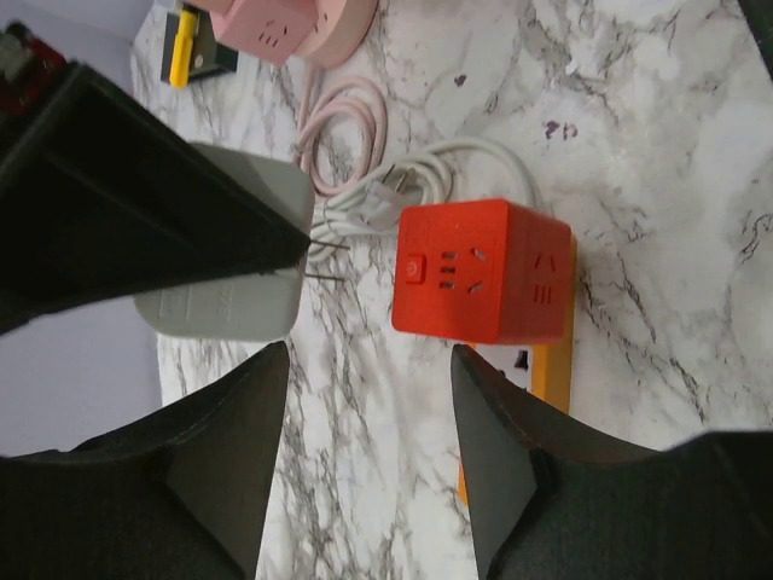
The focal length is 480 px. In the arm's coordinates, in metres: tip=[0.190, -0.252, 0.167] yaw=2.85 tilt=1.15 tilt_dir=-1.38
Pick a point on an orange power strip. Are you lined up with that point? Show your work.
Orange power strip: pixel (556, 363)
Going straight down, the gripper lands at: (555, 346)
Error right in the picture ≈ -0.004 m
Error up in the picture ≈ -0.010 m
Picture right, in the arm's axes = (cos(yaw), sin(yaw)) = (cos(2.85), sin(2.85)) = (-0.958, 0.287)
Picture up, in the arm's axes = (-sin(yaw), cos(yaw)) = (-0.287, -0.958)
Move = error right × picture right + error up × picture up = -0.004 × (-0.958, 0.287) + (-0.010) × (-0.287, -0.958) = (0.007, 0.008) m
Goal = tip + move = (0.190, -0.252) + (0.007, 0.008) = (0.197, -0.244) m
Length of the move = √(0.007² + 0.008²) = 0.011 m
Lined up (within 0.02 m)? 0.011 < 0.02, so yes
